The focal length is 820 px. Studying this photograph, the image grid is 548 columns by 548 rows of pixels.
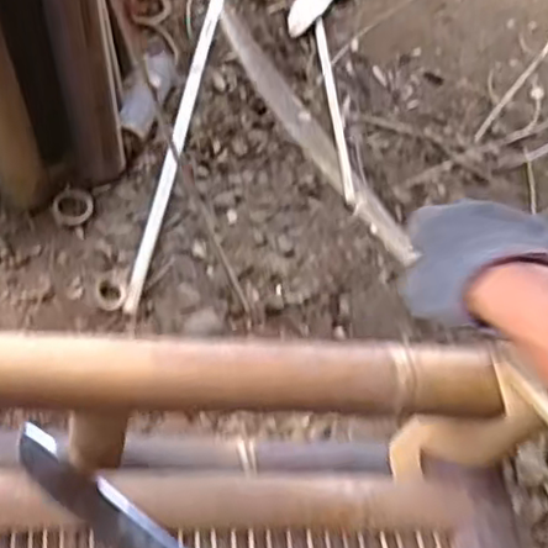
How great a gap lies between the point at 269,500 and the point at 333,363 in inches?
6.28

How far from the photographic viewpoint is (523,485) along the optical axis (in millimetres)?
1149

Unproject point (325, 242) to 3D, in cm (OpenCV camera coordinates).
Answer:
(7.2, -4.8, 129.4)

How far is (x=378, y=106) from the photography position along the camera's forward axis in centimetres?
145.5

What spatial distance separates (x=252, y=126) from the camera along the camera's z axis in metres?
1.373

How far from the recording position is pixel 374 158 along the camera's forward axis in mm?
1403

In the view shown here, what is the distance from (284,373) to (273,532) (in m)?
0.165

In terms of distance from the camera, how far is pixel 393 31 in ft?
5.109

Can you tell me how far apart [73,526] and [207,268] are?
0.569m

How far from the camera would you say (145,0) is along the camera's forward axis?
1.442m

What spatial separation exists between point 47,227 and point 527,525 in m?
0.759

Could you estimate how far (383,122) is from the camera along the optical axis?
4.715ft

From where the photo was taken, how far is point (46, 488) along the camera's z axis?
26.94 inches

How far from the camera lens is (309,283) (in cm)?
124.9

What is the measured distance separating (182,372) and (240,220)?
656mm

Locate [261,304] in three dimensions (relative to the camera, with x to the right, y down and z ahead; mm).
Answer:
(-23, 44, 1206)

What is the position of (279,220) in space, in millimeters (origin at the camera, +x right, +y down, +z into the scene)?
(4, -82, 1282)

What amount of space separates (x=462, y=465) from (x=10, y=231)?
2.309 feet
